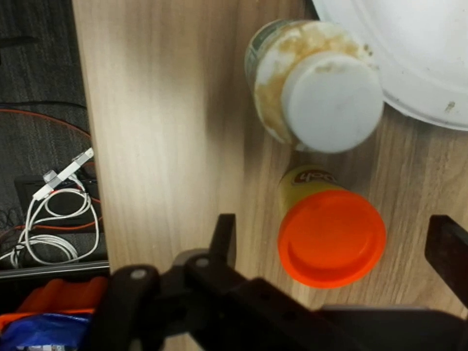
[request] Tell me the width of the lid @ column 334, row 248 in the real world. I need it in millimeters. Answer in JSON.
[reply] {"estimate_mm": 50}
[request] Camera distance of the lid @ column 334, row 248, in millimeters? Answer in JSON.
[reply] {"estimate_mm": 171}
